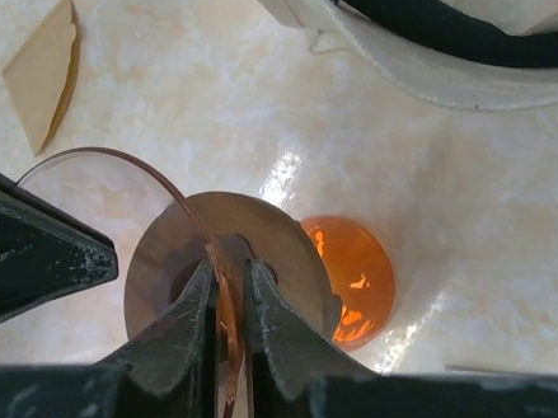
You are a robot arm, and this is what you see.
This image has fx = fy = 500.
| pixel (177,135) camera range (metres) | 0.399 |
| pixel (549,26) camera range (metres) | 0.176 |
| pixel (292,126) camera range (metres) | 0.354 |
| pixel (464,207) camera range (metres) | 0.301 |
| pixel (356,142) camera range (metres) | 0.333 |
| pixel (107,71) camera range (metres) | 0.439 |
